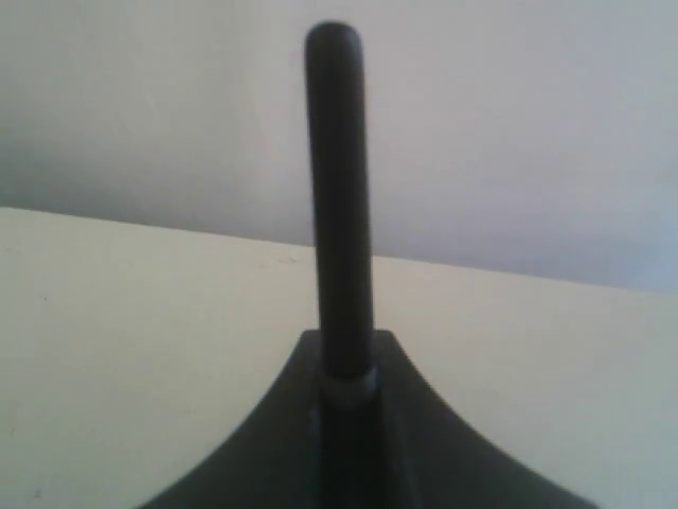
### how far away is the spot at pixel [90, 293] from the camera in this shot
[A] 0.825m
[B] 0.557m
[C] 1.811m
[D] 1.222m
B

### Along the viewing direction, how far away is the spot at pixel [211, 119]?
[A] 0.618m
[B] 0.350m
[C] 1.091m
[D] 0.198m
A

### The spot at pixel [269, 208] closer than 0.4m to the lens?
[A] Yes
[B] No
B

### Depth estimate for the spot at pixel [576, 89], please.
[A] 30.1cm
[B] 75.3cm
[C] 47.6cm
C

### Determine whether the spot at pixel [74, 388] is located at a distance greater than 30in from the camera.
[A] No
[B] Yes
A

